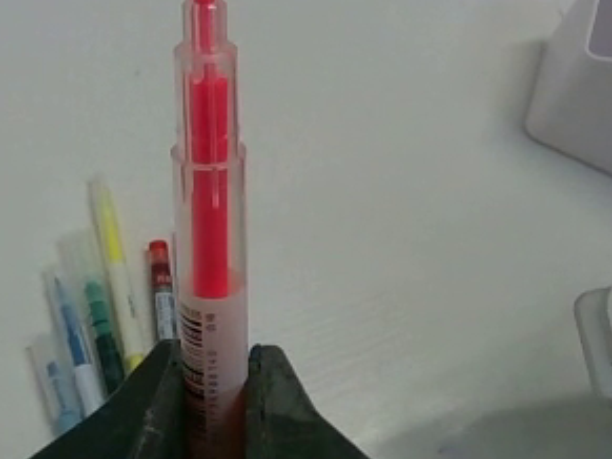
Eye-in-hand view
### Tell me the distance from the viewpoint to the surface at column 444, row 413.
39.2 centimetres.

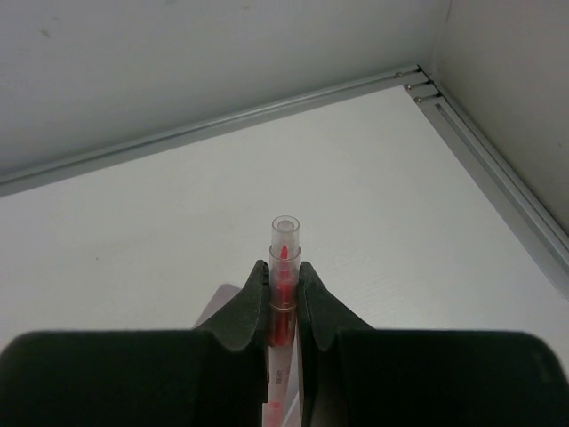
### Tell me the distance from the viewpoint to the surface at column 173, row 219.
39.8 centimetres.

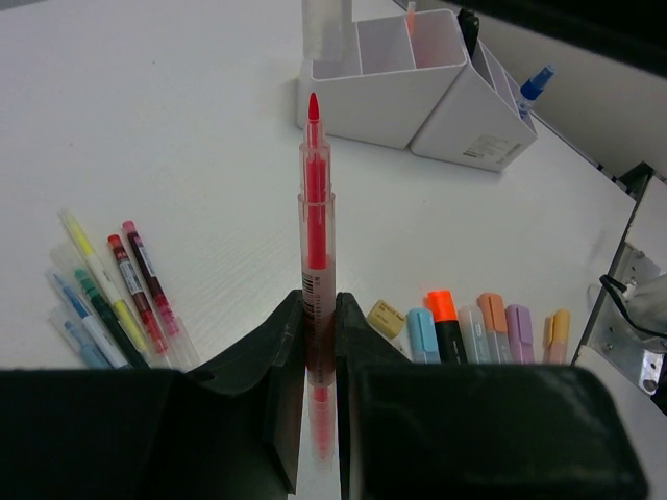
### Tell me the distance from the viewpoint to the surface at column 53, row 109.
38.5 centimetres.

